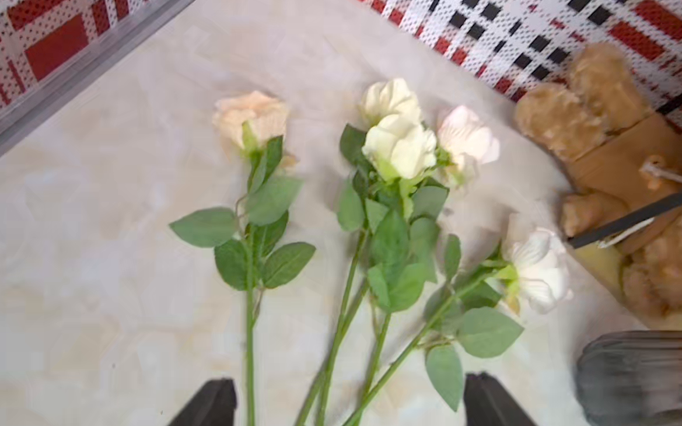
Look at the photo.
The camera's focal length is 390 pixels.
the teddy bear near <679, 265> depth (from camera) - 408 mm
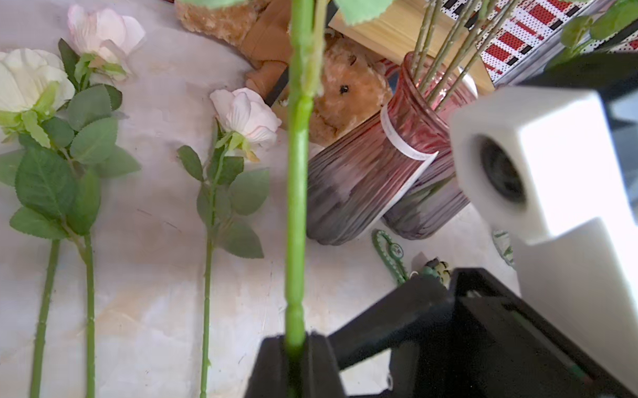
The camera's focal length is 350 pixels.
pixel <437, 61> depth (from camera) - 291 mm
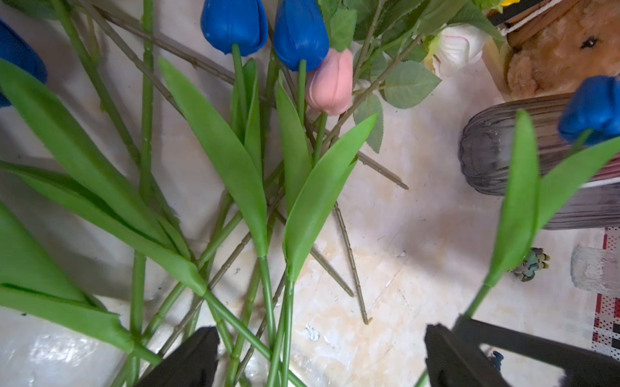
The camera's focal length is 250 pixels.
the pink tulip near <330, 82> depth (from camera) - 168 mm
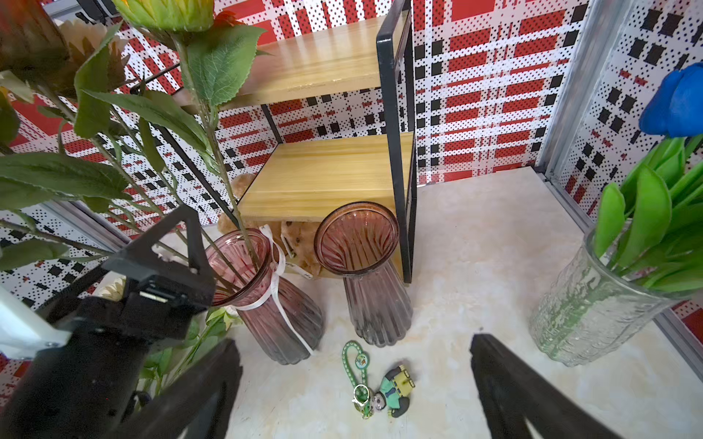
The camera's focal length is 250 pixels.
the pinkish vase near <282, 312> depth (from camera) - 324 mm
